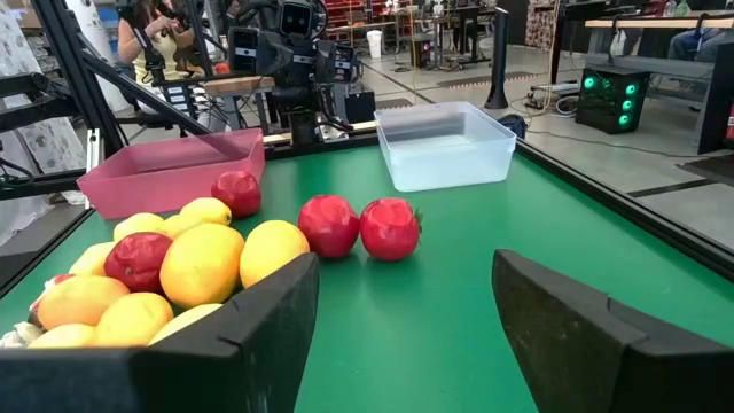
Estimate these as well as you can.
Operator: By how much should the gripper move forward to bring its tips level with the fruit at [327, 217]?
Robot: roughly 0.281 m
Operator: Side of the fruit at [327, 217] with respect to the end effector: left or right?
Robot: left
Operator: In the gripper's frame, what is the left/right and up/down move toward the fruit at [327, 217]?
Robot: 0.052 m left; 0.099 m down
